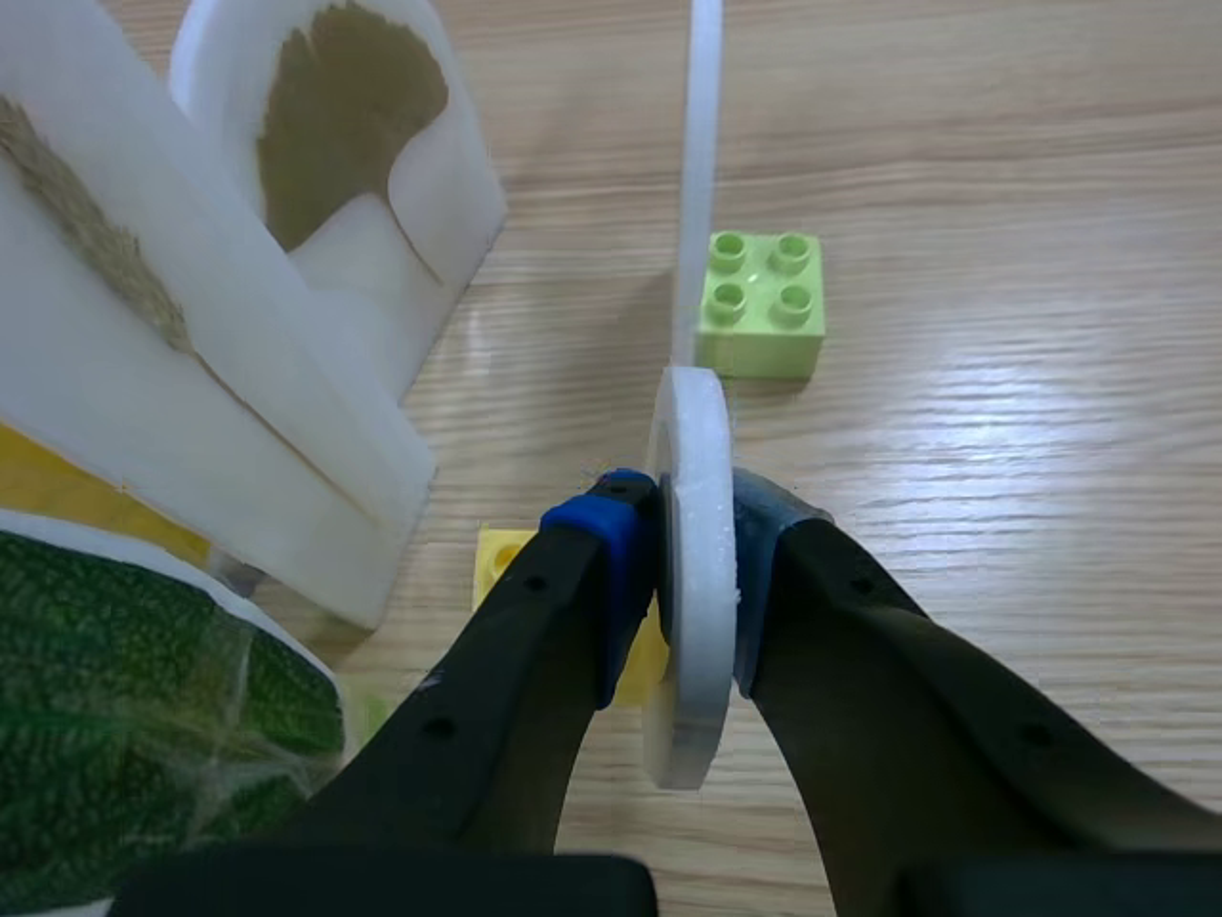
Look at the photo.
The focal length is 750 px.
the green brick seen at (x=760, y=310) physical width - 3.0 cm
